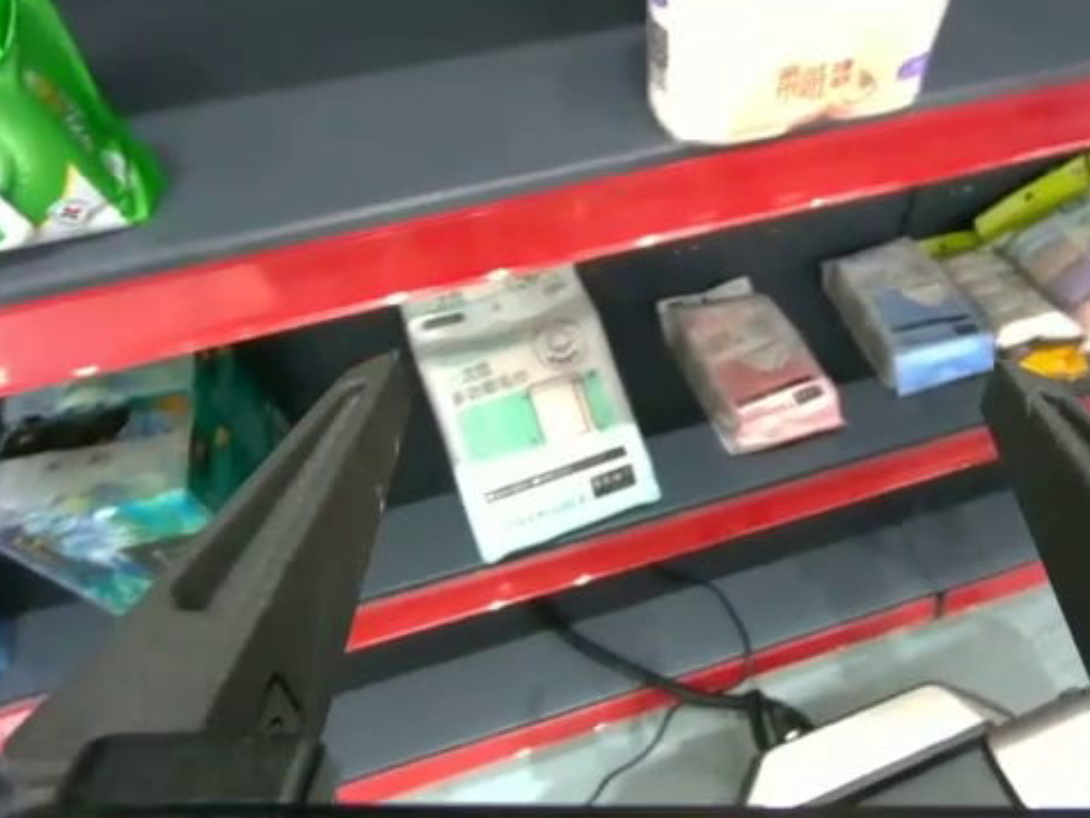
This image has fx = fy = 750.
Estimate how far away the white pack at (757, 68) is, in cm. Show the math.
Physical size ~ 14.2 cm
Edge pixels: (651, 68), (926, 68)
Size in the image = 926 - 651 = 275 px
Depth = focal length * physical size / size in the image = 750 * 14.2 / 275 = 38.7 cm
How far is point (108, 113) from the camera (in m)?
0.345
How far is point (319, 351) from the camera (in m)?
0.775
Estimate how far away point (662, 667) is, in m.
1.008
